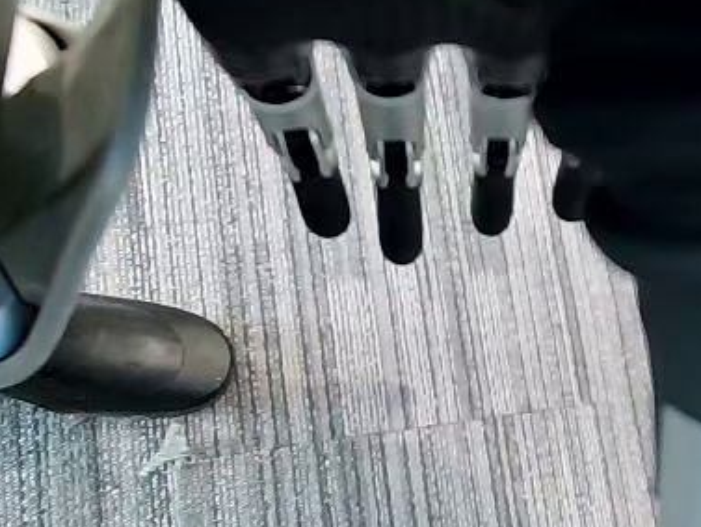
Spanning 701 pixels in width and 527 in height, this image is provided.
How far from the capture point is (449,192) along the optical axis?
17.69 inches

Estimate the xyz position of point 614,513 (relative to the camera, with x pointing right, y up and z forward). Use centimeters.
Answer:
(19.2, -18.2, 36.6)

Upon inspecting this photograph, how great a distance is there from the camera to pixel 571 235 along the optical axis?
449mm

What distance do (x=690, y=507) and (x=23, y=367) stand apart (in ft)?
0.52

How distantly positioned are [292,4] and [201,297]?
0.34 m

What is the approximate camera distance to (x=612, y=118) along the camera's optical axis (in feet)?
0.17

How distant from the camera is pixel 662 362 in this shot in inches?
2.25

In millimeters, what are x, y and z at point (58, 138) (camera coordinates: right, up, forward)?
(-61, 26, 142)

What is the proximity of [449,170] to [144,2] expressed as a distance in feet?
1.18

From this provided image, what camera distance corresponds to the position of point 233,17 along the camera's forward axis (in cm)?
7.7

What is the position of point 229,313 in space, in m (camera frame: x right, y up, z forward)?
(-0.079, -0.035, 0.398)

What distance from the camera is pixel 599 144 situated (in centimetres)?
5.3

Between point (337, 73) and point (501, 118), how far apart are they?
1.123 ft

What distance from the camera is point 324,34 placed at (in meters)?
0.08

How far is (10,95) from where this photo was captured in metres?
0.16

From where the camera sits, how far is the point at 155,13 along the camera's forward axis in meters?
0.12

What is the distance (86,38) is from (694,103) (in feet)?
0.43

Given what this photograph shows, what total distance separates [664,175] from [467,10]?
2.9 cm
